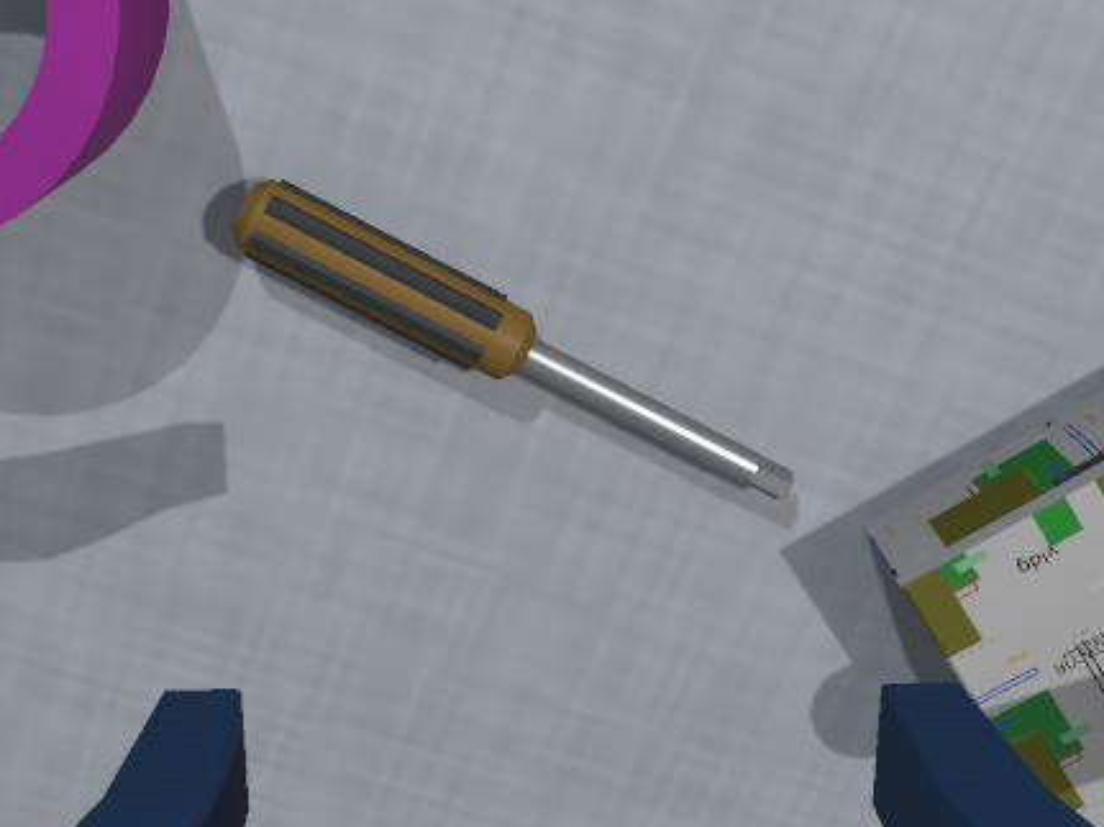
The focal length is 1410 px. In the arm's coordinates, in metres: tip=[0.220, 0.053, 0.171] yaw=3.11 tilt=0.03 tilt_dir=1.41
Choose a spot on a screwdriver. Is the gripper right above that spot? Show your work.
Screwdriver: pixel (459, 318)
Going straight down, the gripper lands at: (519, 352)
Gap right in the image ~ -0.013 m
Gap up in the image ~ 0.009 m
Image right, in the arm's axes = (cos(yaw), sin(yaw)) = (cos(3.11), sin(3.11)) = (-1.000, 0.032)
Image up, in the arm's axes = (-sin(yaw), cos(yaw)) = (-0.032, -1.000)
Move = gap right * image right + gap up * image up = -0.013 * (-1.000, 0.032) + 0.009 * (-0.032, -1.000) = (0.013, -0.009) m
Target = tip + move = (0.220, 0.053) + (0.013, -0.009) = (0.233, 0.044) m
Distance to move = sqrt(0.013**2 + (-0.009)**2) = 0.016 m
Lined up (within 0.02 m)? 0.016 < 0.02, so yes
